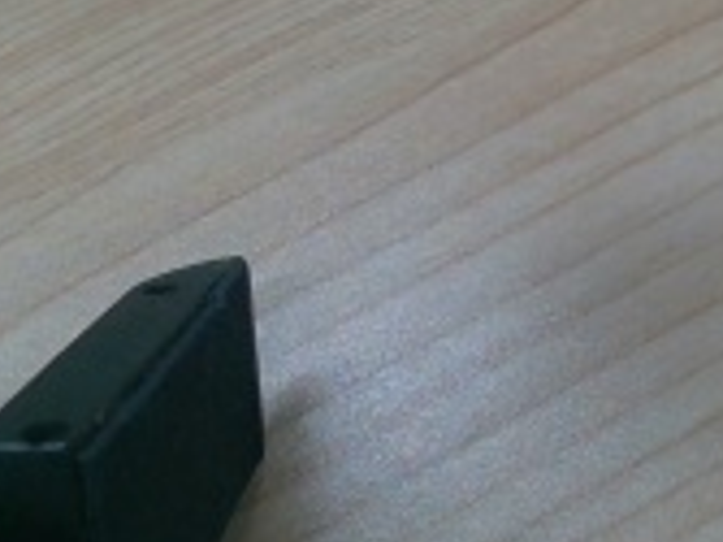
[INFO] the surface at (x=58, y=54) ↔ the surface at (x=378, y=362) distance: 6.7cm.
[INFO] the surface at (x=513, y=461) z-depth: 10.4cm.
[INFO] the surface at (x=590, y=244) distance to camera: 11.6cm.
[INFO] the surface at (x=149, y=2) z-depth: 14.3cm.
